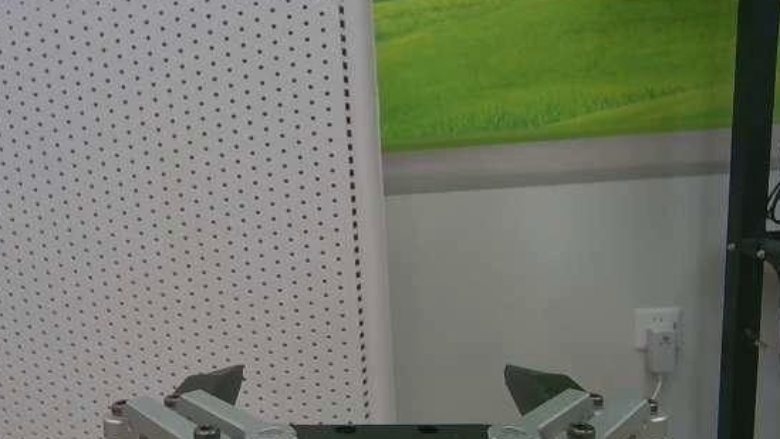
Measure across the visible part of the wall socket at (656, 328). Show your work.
Actual size ≈ 8.2 cm
Edges: (635, 328), (679, 328)
Apparent size = 679 - 635 = 44 px
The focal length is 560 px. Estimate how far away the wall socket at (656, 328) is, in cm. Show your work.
Distance = focal length × actual size / apparent size = 560 × 8.2 / 44 = 104.4 cm
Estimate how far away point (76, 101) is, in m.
0.607
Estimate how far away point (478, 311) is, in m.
1.144
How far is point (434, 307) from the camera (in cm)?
115.2
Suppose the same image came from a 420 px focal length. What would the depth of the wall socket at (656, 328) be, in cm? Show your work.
Distance = focal length × actual size / apparent size = 420 × 8.2 / 44 = 78.3 cm
